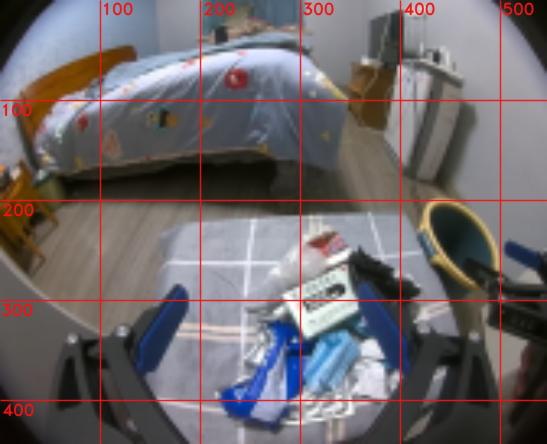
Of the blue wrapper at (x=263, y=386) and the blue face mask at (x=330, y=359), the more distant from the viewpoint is the blue face mask.
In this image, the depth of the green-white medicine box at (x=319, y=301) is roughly 10.3 in.
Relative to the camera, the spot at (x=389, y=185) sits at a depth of 34.8 in.
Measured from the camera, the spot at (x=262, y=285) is 12.0 in away.
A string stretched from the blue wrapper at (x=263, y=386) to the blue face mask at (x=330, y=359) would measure 3.6 in.
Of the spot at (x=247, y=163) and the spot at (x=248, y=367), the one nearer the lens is the spot at (x=248, y=367).
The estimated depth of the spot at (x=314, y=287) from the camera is 10.9 in.
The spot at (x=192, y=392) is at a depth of 8.2 in.
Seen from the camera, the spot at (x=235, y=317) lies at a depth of 11.6 in.
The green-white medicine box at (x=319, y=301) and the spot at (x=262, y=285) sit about 3.5 in from each other.
